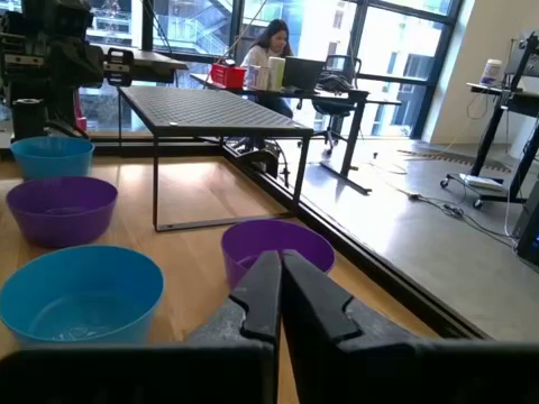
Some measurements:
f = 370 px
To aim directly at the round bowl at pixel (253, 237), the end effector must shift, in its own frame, down.
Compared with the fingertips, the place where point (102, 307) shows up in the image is lower.
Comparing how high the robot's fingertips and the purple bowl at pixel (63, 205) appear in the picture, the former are lower.
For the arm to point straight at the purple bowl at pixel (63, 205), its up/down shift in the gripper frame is 114 millimetres down.
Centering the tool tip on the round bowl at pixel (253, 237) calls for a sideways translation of 5 millimetres left.
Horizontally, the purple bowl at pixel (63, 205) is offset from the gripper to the left.
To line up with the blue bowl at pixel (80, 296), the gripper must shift left.
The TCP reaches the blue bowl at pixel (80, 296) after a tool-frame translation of 161 millimetres left, 137 millimetres down and 180 millimetres forward.
